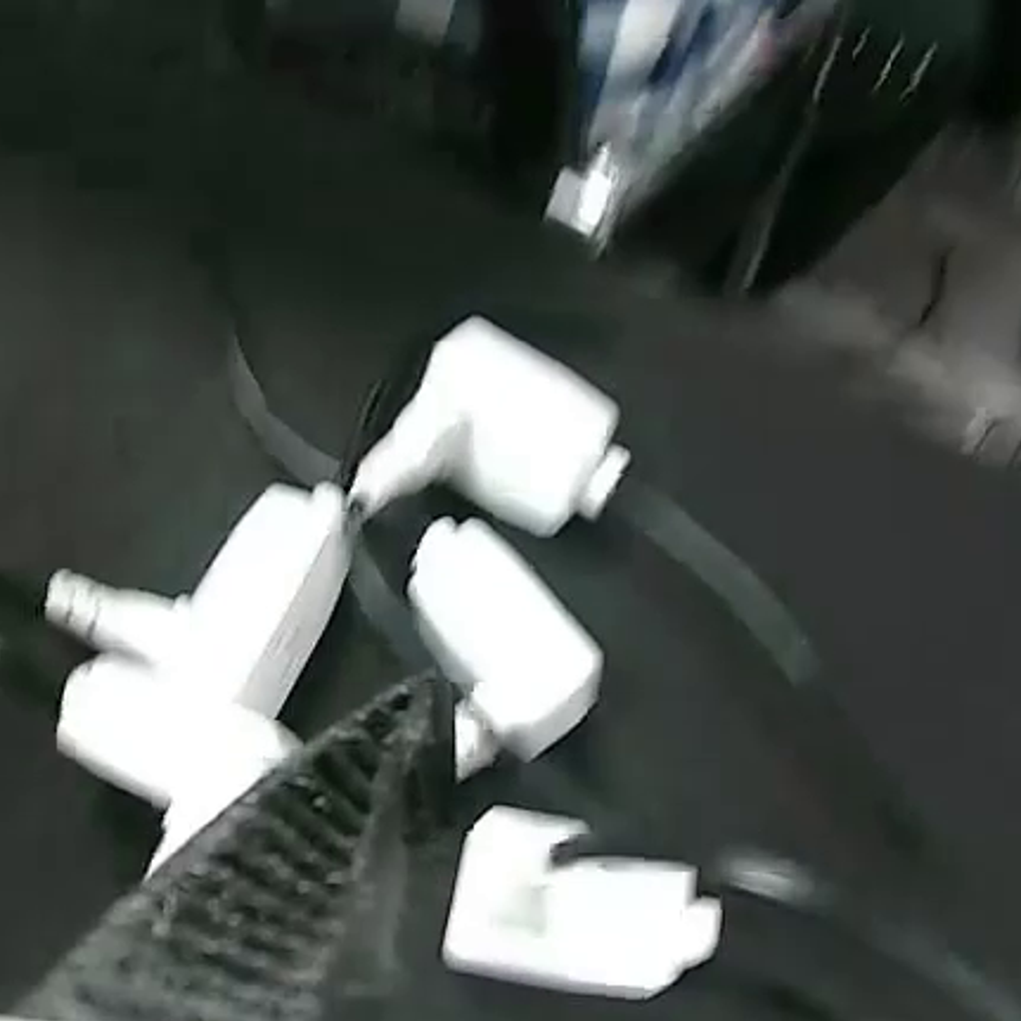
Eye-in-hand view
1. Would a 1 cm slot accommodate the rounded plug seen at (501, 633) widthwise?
no
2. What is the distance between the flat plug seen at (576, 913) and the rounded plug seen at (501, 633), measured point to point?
around 6.3 cm
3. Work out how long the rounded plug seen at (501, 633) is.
around 5.7 cm
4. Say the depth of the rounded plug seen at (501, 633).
around 24.3 cm
